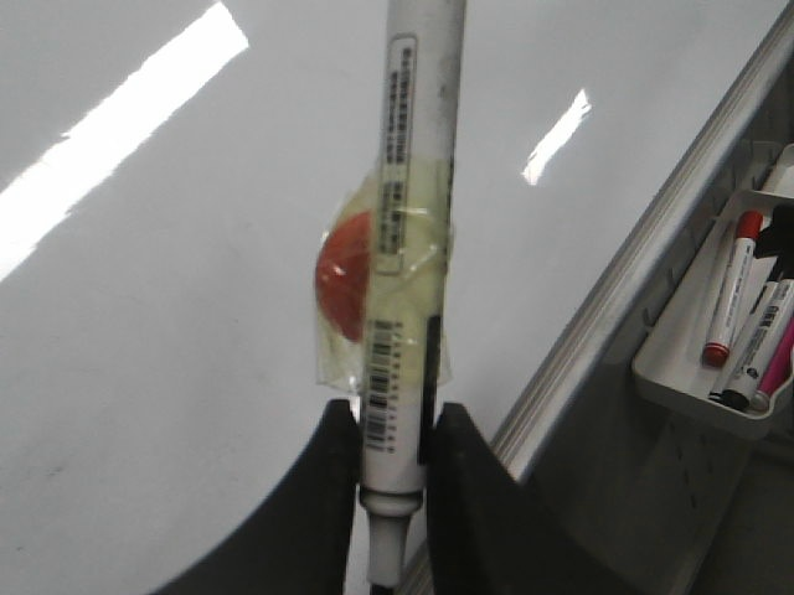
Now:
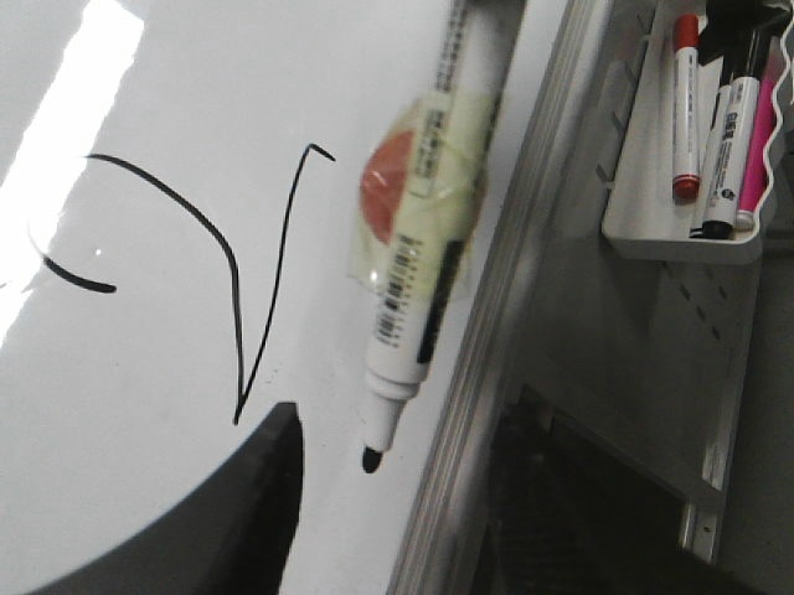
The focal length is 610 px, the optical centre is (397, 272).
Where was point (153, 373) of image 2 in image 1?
[258, 340]
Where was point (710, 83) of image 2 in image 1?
[760, 275]
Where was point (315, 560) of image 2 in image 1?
hidden
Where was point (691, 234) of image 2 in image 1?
[710, 396]
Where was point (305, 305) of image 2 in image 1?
hidden
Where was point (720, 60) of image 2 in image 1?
[773, 258]
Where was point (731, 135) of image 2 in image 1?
[768, 324]
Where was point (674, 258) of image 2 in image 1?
[688, 412]
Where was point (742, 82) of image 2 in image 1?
[789, 283]
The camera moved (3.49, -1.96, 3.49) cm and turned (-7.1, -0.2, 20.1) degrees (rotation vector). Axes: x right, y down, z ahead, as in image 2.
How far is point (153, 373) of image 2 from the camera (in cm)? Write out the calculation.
Same point in image 1: (258, 340)
Lens distortion: small
Without the rotation = (258, 340) rotated by (7.1, 0.2, -20.1) degrees = (280, 308)
Disparity in x = 280 - 153 = 127 px
Pixels from centre = 280 - 397 = -117 px
Depth = (focal length × move right - pixels from centre × move ahead) / disparity = (610 × 3.49 - (-117) × 3.49) / 127 = (2128.9 - (-408.33)) / 127 = 2537.23 / 127 = 20.0 cm
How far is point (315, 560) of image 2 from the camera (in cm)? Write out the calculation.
Same point in image 1: hidden, so can't triangulate
Depth ≈ 19.4 cm
